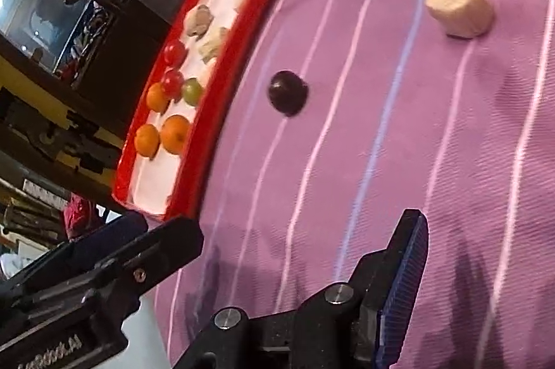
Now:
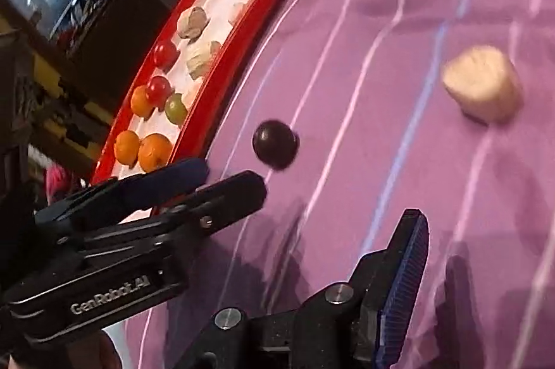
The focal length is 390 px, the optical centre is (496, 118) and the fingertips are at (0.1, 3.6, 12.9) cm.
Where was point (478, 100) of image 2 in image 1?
[456, 12]
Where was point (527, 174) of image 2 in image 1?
[504, 71]
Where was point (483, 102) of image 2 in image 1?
[460, 13]
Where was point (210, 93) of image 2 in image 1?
[222, 73]
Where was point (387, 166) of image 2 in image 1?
[386, 91]
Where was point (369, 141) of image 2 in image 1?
[369, 74]
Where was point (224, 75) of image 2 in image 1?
[235, 54]
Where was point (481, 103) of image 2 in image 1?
[459, 16]
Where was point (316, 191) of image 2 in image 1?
[324, 131]
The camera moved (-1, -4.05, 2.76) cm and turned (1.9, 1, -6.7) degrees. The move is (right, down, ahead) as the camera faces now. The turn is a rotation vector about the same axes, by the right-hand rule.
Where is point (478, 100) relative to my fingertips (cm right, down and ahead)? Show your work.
Match in image 1: (456, 12)
Lens distortion: small
With the camera's turn undone = (456, 12) rotated by (-1.9, -1, 6.7) degrees = (461, 21)
Parallax in y = 21 - 100 = -79 px
Pixels from centre = 21 - 118 = -97 px
Depth = (focal length * move down - pixels from centre * move ahead) / parallax = (390 * (-4.05) - (-97) * 2.76) / (-79) = (-1579.5 - (-267.72)) / (-79) = -1311.78 / (-79) = 16.6 cm
Right of the camera = (x - centre x) * depth / focal length = (478 - 496) * 16.6 / 390 = -0.8 cm
Down from the camera = (y - centre y) * depth / focal length = (100 - 118) * 16.6 / 390 = -0.8 cm
From the fingertips = (right, down, depth) - fingertips = (-0.8, -0.8, 16.6) - (0.1, 3.6, 12.9) = (-0.9, -4.4, 3.7) cm
Between the fingers? no
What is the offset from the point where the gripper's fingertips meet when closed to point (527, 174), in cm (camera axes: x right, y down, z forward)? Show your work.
Match in image 1: (504, 71)
Lens distortion: small
With the camera's turn undone = (504, 71) rotated by (-1.9, -1, 6.7) degrees = (502, 85)
Parallax in y = 85 - 174 = -89 px
Pixels from centre = 85 - 118 = -33 px
Depth = (focal length * move down - pixels from centre * move ahead) / parallax = (390 * (-4.05) - (-33) * 2.76) / (-89) = (-1579.5 - (-91.08)) / (-89) = -1488.42 / (-89) = 16.7 cm
Right of the camera = (x - centre x) * depth / focal length = (527 - 496) * 16.7 / 390 = 1.3 cm
Down from the camera = (y - centre y) * depth / focal length = (174 - 118) * 16.7 / 390 = 2.4 cm
From the fingertips = (right, down, depth) - fingertips = (1.3, 2.4, 16.7) - (0.1, 3.6, 12.9) = (1.2, -1.2, 3.8) cm
Between the fingers? no
